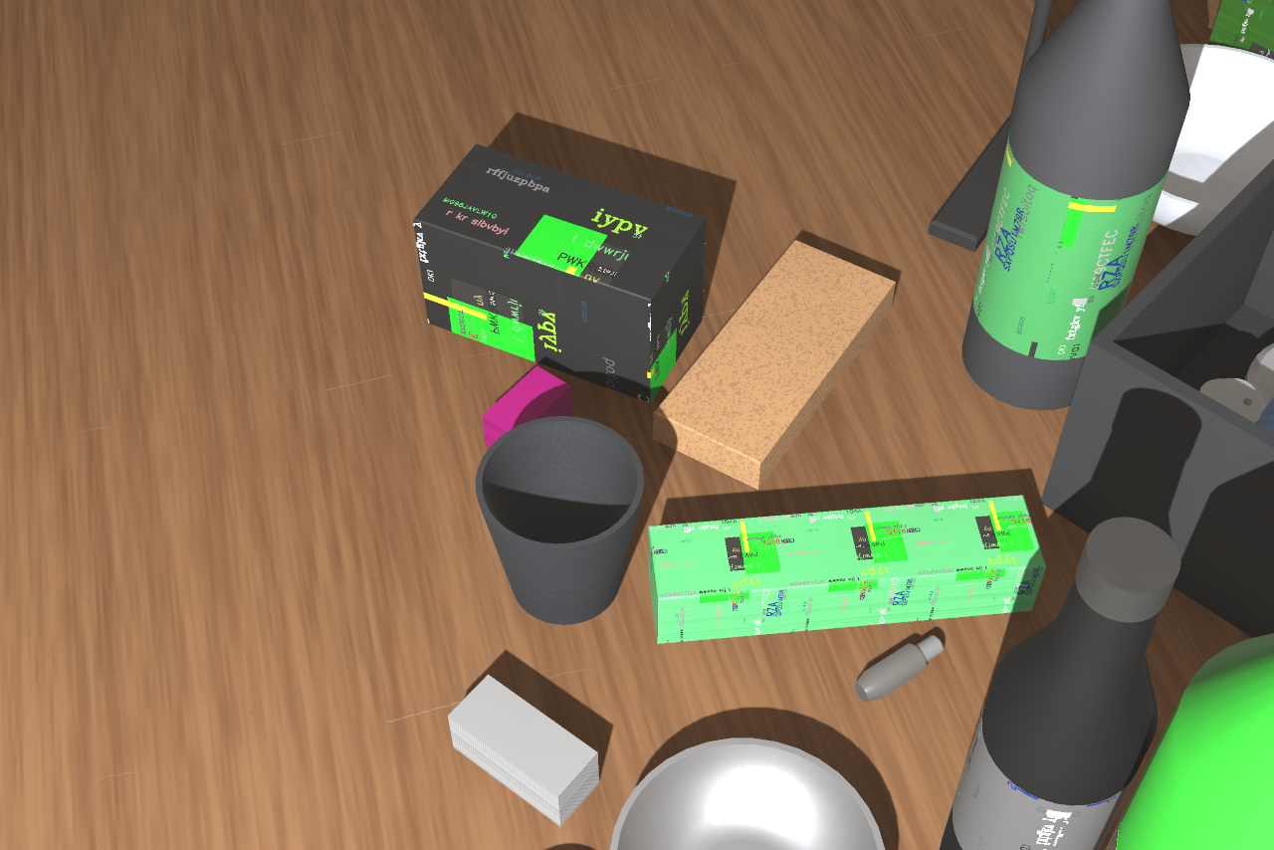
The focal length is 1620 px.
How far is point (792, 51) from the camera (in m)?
1.064
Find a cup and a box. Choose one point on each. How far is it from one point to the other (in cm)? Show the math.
Cup: at (561, 505), depth ≈ 79.5 cm
Box: at (561, 271), depth ≈ 82.2 cm
Difference in the image plane ≈ 11.7 cm
Depth difference = 82.2 − 79.5 = 2.7 cm
Total distance = √(difference in the image plane² + depth difference²) = √(11.7² + 2.7²) = 12.0 cm
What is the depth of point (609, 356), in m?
0.855
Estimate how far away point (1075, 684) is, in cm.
55.8
